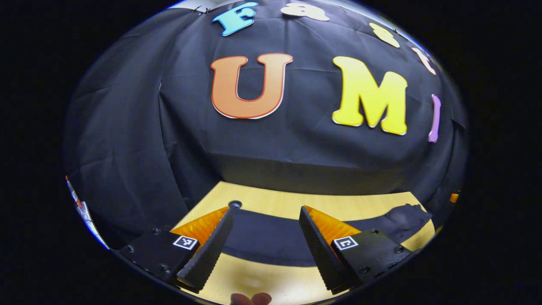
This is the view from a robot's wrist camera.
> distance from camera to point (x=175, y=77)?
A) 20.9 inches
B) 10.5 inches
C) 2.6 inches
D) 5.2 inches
A
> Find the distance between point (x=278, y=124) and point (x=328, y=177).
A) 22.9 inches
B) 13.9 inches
B
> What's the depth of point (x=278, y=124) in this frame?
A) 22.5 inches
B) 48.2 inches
A
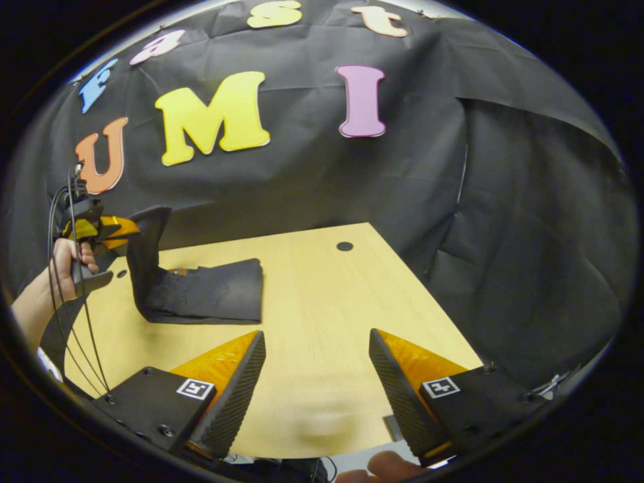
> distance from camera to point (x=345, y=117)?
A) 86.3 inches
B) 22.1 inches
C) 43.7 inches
B
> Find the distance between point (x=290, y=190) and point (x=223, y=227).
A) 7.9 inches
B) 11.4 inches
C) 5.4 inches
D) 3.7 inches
B
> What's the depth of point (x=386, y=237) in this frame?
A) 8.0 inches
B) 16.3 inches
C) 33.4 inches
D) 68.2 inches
C
